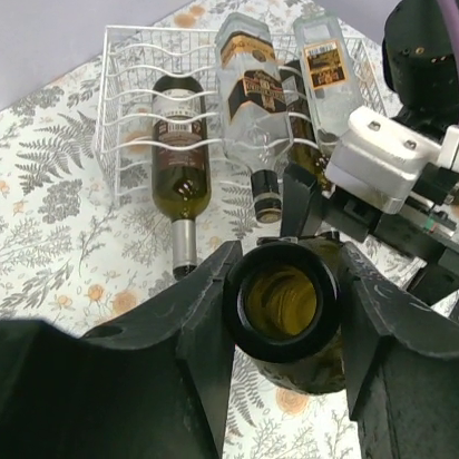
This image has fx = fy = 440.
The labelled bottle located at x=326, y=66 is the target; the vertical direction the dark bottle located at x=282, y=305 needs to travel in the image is up.
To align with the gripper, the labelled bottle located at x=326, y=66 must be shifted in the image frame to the left.
